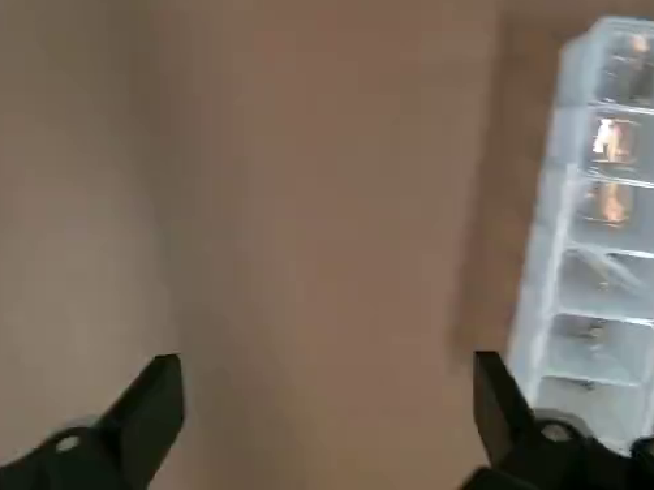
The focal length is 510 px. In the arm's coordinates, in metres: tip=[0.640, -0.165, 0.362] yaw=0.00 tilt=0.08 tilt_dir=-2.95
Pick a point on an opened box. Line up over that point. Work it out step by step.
Opened box: pixel (631, 218)
Going straight down, the gripper lands at: (379, 187)
Gap right in the image ≈ 0.228 m
Gap up in the image ≈ -0.020 m
Image right, in the arm's axes = (cos(yaw), sin(yaw)) = (cos(0.00), sin(0.00)) = (1.000, 0.000)
Image up, in the arm's axes = (-sin(yaw), cos(yaw)) = (0.000, 1.000)
Move = gap right × image right + gap up × image up = 0.228 × (1.000, 0.000) + (-0.020) × (0.000, 1.000) = (0.228, -0.020) m
Target = tip + move = (0.640, -0.165) + (0.228, -0.020) = (0.868, -0.185) m
Distance to move = √(0.228² + (-0.020)²) = 0.229 m
Lined up before the move (within 0.02 m)? 0.229 ≥ 0.02, so no
